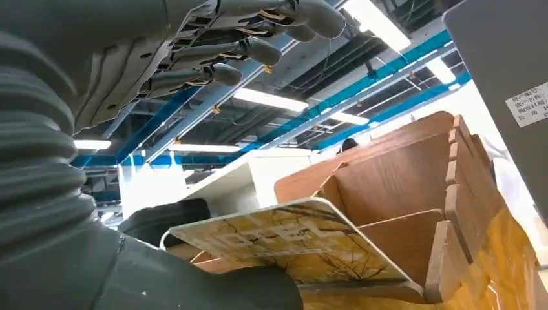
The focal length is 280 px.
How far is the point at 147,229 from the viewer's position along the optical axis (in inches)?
30.61

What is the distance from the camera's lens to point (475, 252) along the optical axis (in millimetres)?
102

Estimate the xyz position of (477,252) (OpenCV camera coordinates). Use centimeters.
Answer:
(7.5, 3.6, 10.3)

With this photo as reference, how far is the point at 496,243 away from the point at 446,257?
0.065 metres

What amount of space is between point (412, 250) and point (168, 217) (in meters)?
0.786

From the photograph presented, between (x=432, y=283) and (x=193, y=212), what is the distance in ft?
2.669

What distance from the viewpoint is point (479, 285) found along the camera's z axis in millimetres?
91

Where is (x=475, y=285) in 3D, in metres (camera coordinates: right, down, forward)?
(0.065, 0.041, 0.089)

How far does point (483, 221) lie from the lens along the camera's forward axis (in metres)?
0.128

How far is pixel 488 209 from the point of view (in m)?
0.143

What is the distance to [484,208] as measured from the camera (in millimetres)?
139

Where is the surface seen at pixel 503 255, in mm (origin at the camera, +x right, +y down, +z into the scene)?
(103, 44, 124)

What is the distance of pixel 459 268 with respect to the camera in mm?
87

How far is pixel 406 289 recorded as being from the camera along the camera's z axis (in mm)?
77

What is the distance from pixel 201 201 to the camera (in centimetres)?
85.6
